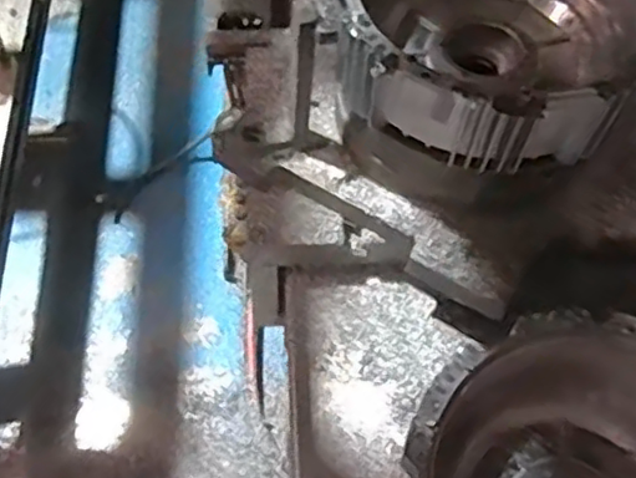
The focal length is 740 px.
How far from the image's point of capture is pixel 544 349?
1.358 feet

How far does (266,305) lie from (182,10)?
463 mm

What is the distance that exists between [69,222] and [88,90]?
0.558 ft

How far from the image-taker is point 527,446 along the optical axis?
0.44m

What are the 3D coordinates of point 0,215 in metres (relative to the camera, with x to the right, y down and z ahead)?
(-0.256, -0.018, 0.577)

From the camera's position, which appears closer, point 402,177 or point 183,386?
point 402,177

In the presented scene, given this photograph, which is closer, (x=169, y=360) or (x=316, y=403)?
(x=316, y=403)

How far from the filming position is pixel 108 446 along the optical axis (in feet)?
1.99

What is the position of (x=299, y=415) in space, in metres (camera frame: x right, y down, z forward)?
(-0.013, 0.114, 0.467)

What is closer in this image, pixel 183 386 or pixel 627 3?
pixel 627 3

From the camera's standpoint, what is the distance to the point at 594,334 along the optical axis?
1.343ft

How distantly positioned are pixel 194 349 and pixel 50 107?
327 mm

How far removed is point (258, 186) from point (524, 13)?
0.20 m

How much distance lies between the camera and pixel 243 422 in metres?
0.62

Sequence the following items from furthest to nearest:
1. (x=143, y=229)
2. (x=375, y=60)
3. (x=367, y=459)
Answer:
(x=143, y=229)
(x=367, y=459)
(x=375, y=60)

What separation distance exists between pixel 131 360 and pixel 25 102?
25.1 centimetres

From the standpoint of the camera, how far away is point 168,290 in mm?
688

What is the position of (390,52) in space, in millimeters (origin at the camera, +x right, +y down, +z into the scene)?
(36, -95, 395)

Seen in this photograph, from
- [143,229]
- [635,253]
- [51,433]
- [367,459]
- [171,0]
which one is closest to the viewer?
[367,459]

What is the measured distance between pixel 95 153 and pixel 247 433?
33.8cm

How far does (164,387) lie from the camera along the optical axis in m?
0.64

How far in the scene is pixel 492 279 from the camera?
45.4 cm

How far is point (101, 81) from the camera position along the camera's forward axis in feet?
2.67
